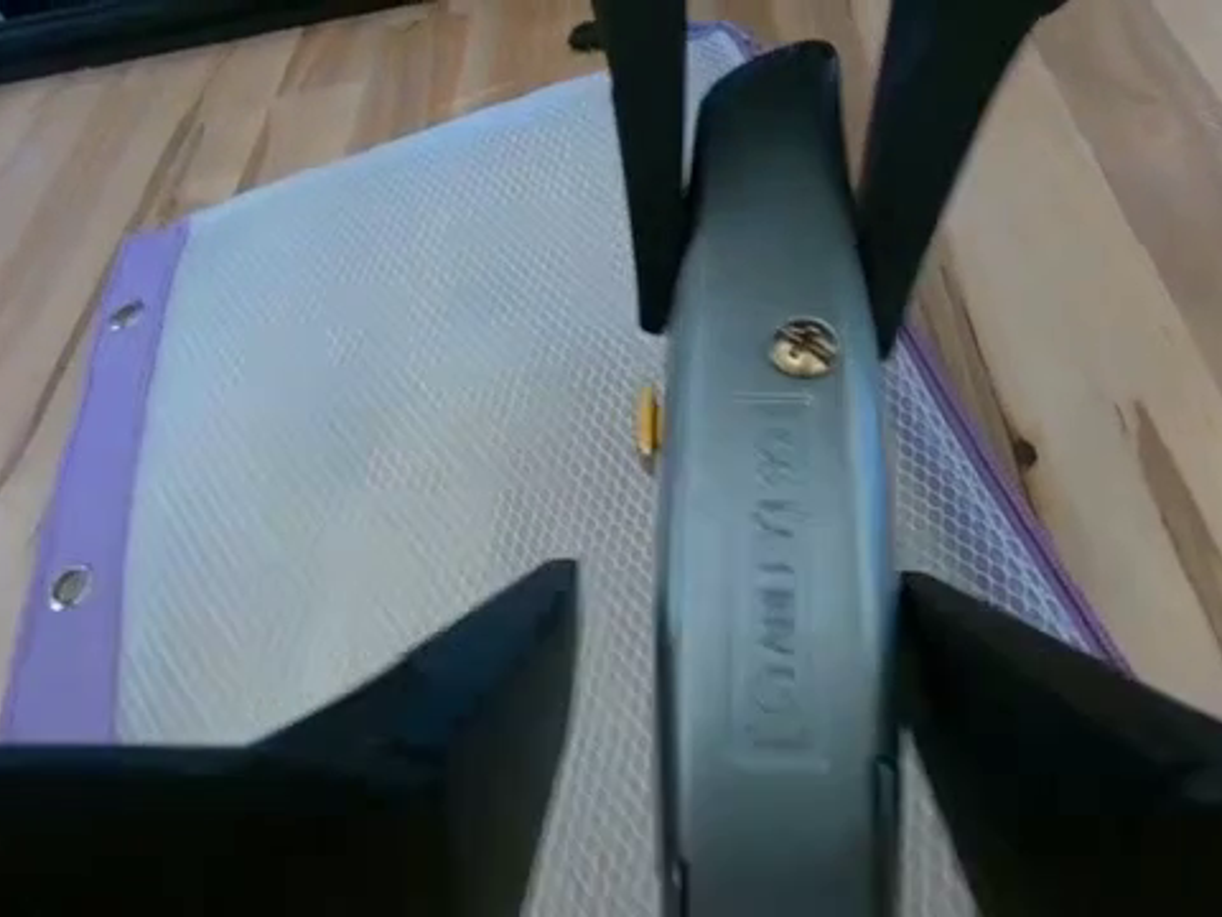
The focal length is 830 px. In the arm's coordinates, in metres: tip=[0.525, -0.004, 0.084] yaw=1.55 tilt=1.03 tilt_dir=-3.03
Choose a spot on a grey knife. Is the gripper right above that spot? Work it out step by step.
Grey knife: at (772, 513)
Where the gripper would land: (734, 610)
Gap right in the image ~ 0.007 m
Gap up in the image ~ 0.001 m
Image right, in the arm's axes = (cos(yaw), sin(yaw)) = (cos(1.55), sin(1.55)) = (0.021, 1.000)
Image up, in the arm's axes = (-sin(yaw), cos(yaw)) = (-1.000, 0.021)
Move = gap right * image right + gap up * image up = 0.007 * (0.021, 1.000) + 0.001 * (-1.000, 0.021) = (-0.001, 0.007) m
New position = tip + move = (0.525, -0.004) + (-0.001, 0.007) = (0.524, 0.003) m
Distance to move = sqrt((-0.001)**2 + 0.007**2) = 0.007 m
Lined up (within 0.02 m)? 0.007 < 0.02, so yes
